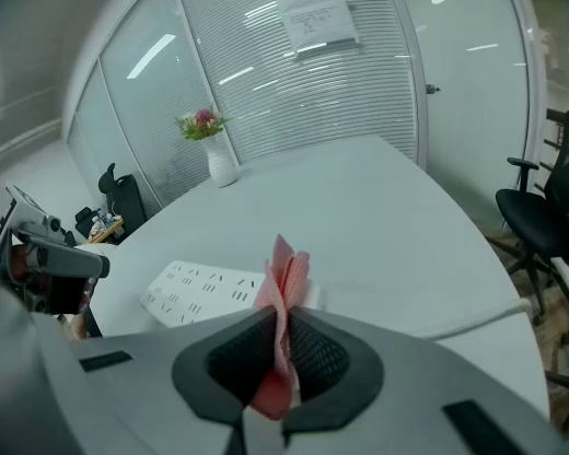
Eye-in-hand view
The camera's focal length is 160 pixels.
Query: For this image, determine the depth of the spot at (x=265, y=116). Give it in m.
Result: Roughly 0.852 meters.
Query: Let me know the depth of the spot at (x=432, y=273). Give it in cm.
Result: Roughly 13.0 centimeters.
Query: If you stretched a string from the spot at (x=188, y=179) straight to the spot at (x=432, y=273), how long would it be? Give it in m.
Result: Roughly 1.594 meters.
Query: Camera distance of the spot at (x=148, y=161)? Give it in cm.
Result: Roughly 127.8 centimeters.
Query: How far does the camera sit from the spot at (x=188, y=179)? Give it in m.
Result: Roughly 1.297 meters.
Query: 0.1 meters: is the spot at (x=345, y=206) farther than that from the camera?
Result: Yes.
